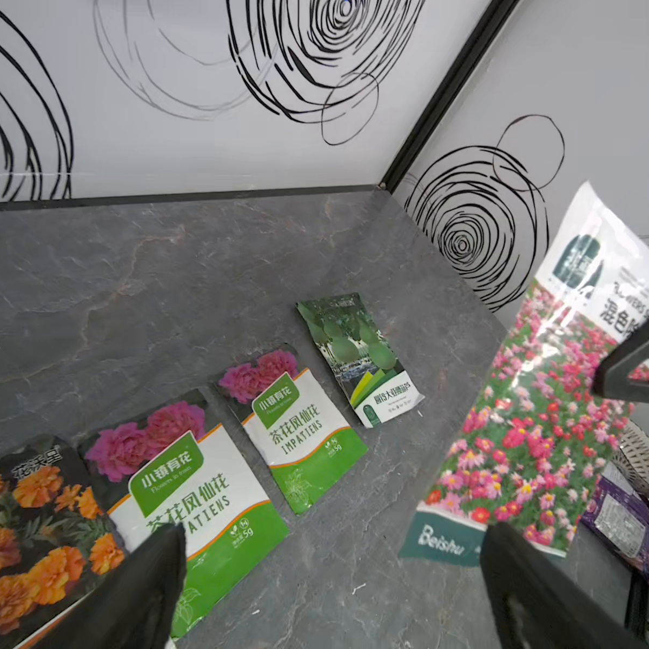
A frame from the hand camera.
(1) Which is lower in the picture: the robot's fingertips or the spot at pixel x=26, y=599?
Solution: the spot at pixel x=26, y=599
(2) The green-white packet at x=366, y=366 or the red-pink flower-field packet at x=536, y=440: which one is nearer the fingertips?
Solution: the red-pink flower-field packet
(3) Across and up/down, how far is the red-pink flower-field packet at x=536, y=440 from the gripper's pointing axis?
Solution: right: 3.9 inches / down: 1.5 inches
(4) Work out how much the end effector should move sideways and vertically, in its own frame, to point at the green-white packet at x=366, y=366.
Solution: right: 1.7 inches / down: 6.3 inches
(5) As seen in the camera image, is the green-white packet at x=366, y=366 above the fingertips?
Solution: yes
